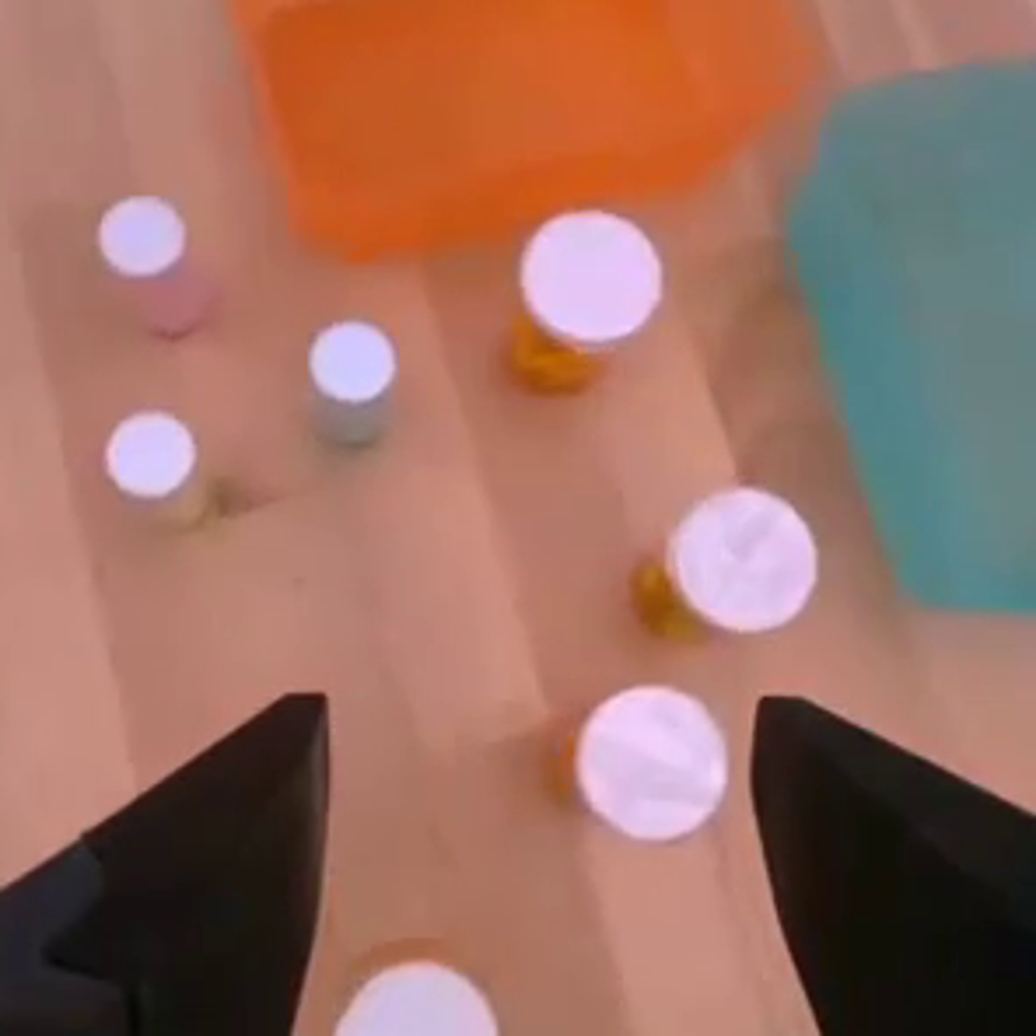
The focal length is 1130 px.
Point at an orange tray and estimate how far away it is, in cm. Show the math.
Position in the image: (519, 68)
Endpoints: (260, 87), (799, 87)
Size in the image = 799 - 260 = 539 px
Physical size ≈ 19.7 cm
Depth = focal length · physical size / size in the image = 1130 · 19.7 / 539 = 41.3 cm
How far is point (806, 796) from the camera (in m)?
0.10
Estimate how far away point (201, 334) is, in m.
0.40
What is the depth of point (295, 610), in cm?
37.7
